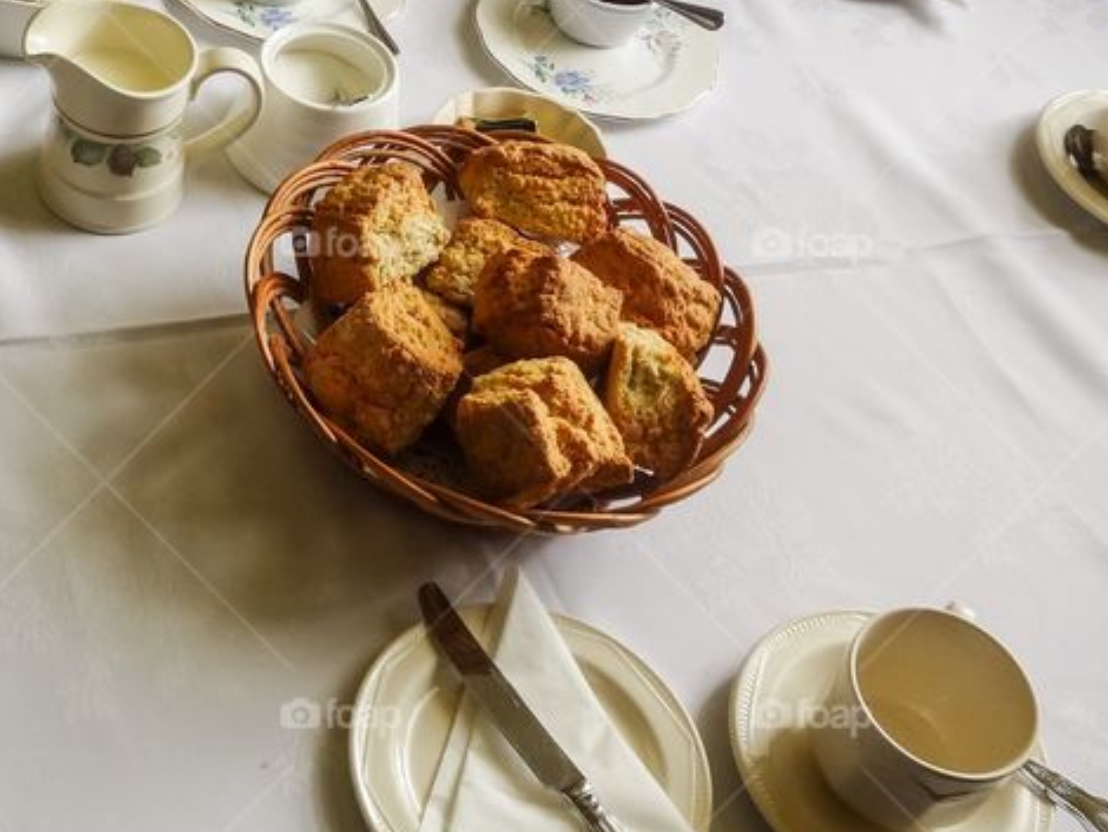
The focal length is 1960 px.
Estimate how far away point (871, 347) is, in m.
0.96
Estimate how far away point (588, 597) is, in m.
0.84
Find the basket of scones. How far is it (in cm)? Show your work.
Position in the image: (503, 328)
Opposite edges: (253, 239), (748, 423)
Apparent size = √((748 − 253)² + (423 − 239)²) = 528 px
True size ≈ 22.9 cm
Depth = focal length × true size / apparent size = 1960 × 22.9 / 528 = 85.0 cm
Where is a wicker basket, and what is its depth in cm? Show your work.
Position in the image: (437, 470)
Opposite edges: (248, 248), (748, 427)
Apparent size = √((748 − 248)² + (427 − 248)²) = 531 px
True size ≈ 23.4 cm
Depth = focal length × true size / apparent size = 1960 × 23.4 / 531 = 86.4 cm
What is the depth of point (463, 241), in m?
0.89
